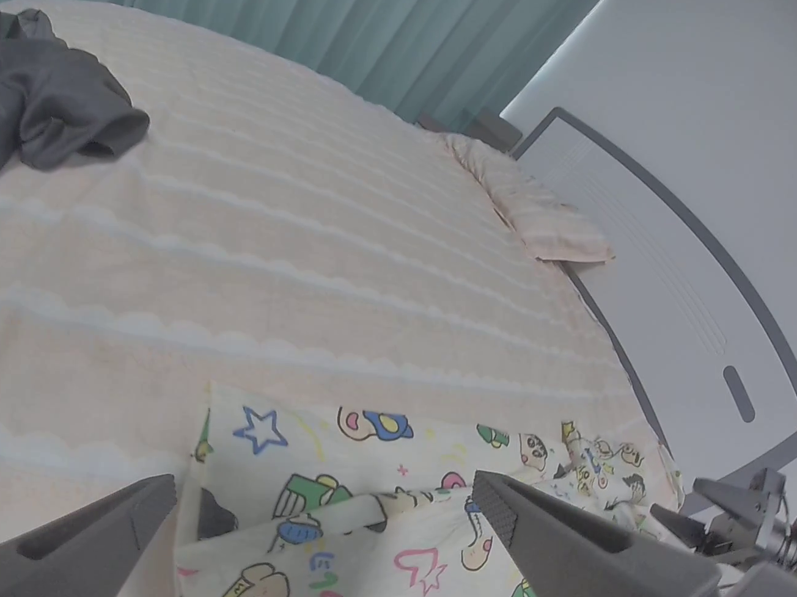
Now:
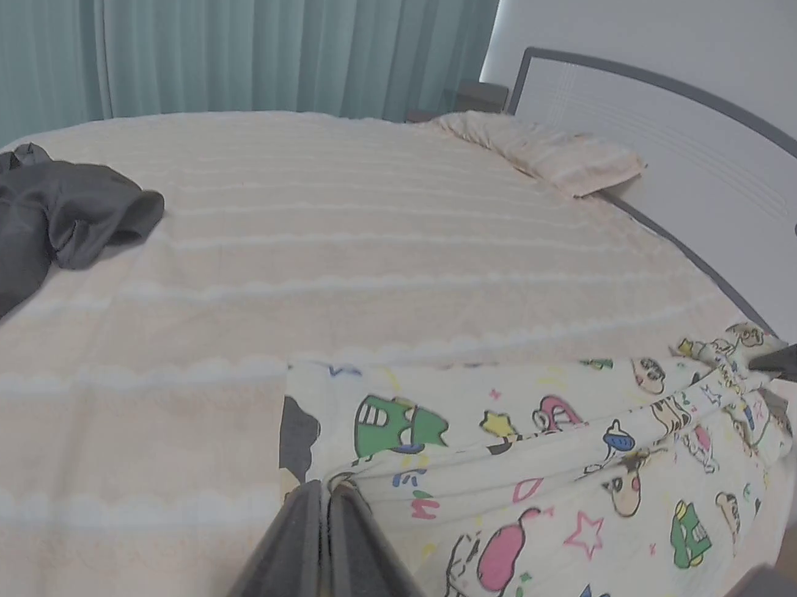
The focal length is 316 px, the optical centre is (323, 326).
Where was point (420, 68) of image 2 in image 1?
[451, 80]
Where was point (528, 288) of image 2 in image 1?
[461, 333]
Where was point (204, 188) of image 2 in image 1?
[194, 121]
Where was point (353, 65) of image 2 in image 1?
[390, 50]
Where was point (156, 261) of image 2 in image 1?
[120, 188]
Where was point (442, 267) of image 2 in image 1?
[391, 286]
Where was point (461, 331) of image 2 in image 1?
[386, 355]
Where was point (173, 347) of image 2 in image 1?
[111, 289]
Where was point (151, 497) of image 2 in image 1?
[57, 438]
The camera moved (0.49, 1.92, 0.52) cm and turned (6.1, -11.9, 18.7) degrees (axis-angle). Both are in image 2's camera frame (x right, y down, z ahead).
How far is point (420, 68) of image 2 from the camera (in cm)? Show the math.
In image 1: (451, 80)
Lens distortion: too large to triangulate
Depth by eye ~ 124.3 cm
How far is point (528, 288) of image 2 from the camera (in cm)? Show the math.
In image 1: (461, 333)
Lens distortion: too large to triangulate
Depth by eye ~ 28.3 cm
